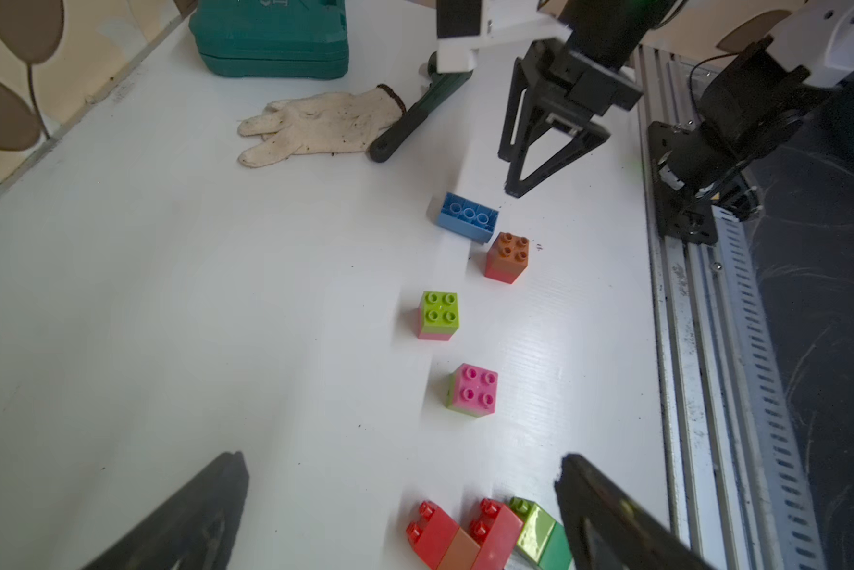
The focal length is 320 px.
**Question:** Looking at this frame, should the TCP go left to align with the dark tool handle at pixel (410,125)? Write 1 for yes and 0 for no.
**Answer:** 0

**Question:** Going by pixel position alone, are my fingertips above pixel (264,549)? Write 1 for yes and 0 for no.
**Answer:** 1.

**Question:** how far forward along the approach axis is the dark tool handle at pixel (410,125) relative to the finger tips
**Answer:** 39.9 centimeters ahead.

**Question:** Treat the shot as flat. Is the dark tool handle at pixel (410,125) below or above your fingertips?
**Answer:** In the shot, the dark tool handle at pixel (410,125) is above the fingertips.

